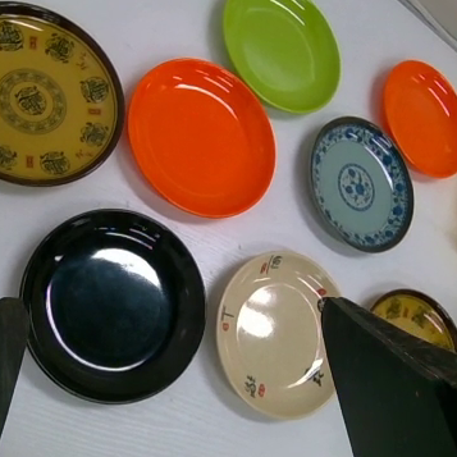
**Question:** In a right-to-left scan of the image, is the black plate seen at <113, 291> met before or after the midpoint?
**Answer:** After.

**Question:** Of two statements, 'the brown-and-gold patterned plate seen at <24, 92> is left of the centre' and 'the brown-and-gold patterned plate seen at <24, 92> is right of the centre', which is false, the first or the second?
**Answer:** The second.

